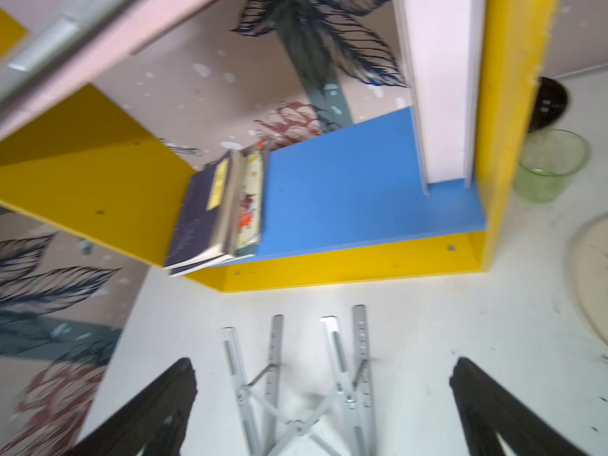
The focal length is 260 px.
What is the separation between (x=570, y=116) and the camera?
385 millimetres

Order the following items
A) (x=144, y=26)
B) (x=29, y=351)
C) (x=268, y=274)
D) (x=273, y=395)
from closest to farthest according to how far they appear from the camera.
(x=144, y=26)
(x=273, y=395)
(x=268, y=274)
(x=29, y=351)

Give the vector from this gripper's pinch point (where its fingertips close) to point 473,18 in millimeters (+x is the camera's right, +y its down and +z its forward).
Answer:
(95, -168, 50)

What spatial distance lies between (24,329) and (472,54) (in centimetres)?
90.5

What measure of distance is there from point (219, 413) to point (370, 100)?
662 millimetres

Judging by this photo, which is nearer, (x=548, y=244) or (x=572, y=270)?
(x=572, y=270)

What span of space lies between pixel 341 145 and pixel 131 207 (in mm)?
353

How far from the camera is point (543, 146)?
13.48 inches

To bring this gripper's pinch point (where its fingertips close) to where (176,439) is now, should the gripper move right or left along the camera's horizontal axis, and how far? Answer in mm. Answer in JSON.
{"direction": "left", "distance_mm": 49}

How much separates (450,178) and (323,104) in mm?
419

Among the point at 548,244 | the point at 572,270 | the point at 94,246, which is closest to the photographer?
the point at 572,270

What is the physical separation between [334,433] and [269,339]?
6.96 inches

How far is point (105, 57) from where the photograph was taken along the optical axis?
0.16 metres

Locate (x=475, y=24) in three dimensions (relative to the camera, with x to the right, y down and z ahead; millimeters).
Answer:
(105, -116, 148)

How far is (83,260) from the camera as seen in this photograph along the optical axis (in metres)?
0.70

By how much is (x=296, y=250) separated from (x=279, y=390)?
9.30 inches

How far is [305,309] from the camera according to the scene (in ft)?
1.55

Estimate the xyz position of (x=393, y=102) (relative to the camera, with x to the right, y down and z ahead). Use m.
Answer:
(0.207, -0.269, 0.571)

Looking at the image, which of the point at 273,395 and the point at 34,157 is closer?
the point at 34,157

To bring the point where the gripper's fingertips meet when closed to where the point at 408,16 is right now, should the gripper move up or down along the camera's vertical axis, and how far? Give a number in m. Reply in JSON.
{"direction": "up", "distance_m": 0.171}

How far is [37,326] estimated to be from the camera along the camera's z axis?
0.63m

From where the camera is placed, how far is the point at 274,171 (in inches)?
17.88

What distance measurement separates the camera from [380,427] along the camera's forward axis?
34.0cm

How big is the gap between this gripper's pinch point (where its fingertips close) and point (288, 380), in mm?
385

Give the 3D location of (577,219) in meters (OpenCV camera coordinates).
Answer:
(0.380, -0.011, 0.327)

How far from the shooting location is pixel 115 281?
76.0 cm

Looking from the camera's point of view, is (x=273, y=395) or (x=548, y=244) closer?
(x=548, y=244)
